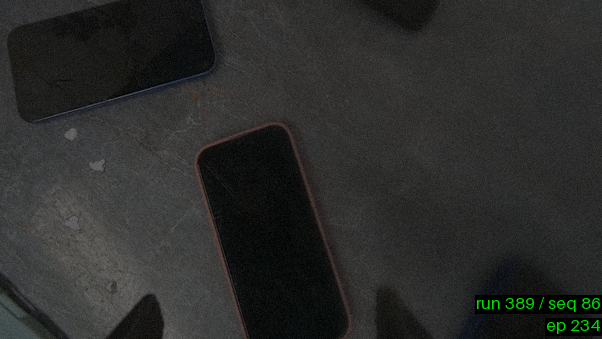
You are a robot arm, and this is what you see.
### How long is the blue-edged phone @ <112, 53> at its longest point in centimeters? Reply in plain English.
14.8 centimeters.

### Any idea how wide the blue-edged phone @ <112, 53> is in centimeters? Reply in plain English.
7.1 centimeters or so.

